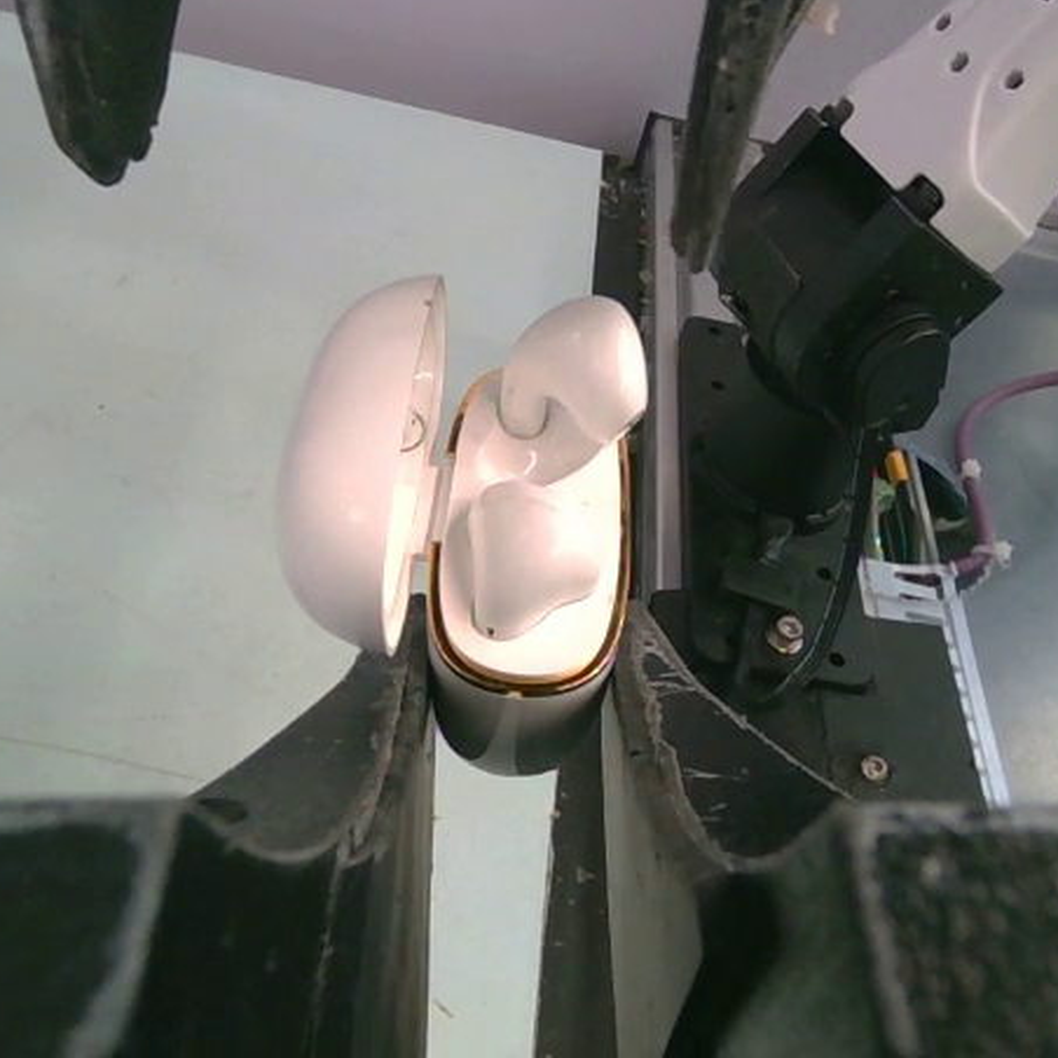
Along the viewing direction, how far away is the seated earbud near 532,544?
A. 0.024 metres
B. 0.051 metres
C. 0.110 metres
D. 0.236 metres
C
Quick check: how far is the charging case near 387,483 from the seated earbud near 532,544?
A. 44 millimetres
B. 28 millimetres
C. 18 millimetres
C
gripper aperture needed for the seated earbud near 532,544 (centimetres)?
1.4 centimetres
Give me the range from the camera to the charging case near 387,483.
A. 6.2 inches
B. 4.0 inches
B
